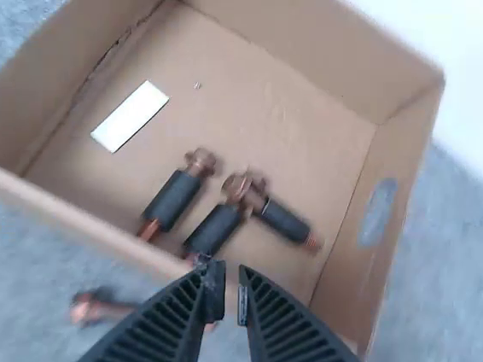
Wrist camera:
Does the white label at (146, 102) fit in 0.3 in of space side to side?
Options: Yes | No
No

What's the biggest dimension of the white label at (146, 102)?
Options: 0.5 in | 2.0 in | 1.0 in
2.0 in

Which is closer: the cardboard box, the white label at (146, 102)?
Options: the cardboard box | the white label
the white label

